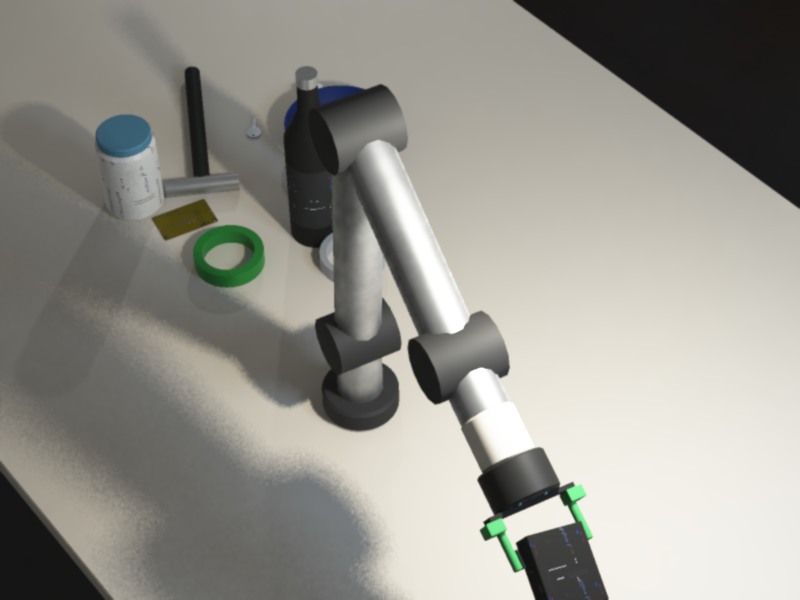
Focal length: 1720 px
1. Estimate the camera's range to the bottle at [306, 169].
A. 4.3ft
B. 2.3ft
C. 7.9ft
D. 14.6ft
C
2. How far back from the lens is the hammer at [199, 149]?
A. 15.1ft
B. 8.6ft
B
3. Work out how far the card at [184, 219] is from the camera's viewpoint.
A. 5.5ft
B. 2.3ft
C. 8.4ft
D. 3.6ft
C
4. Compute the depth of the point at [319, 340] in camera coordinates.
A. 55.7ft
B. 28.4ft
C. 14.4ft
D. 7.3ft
D
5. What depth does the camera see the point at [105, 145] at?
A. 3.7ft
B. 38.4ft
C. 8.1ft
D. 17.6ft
C
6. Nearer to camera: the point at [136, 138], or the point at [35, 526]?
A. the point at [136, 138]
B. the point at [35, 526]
A
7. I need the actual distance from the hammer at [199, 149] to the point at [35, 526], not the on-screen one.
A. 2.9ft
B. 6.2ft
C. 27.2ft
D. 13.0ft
A
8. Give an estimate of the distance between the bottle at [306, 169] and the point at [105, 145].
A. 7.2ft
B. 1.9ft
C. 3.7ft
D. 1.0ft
D
